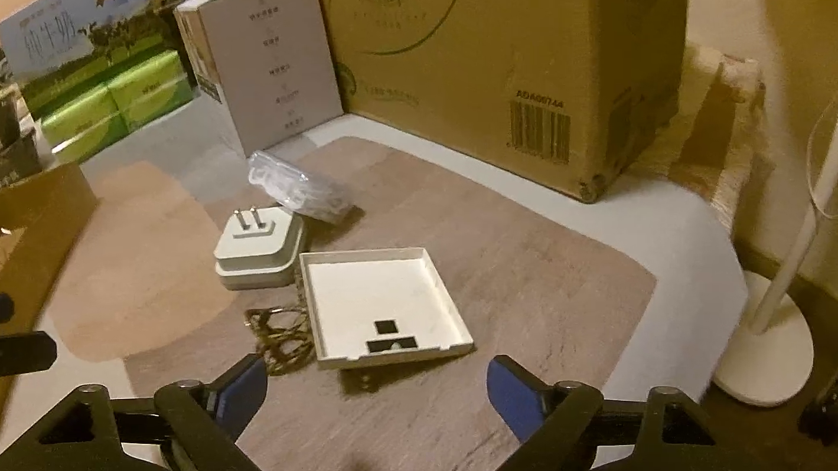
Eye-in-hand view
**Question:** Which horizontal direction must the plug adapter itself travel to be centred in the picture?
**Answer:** right

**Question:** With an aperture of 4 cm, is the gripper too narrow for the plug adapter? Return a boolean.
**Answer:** True

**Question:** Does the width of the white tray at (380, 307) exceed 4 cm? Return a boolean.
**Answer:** True

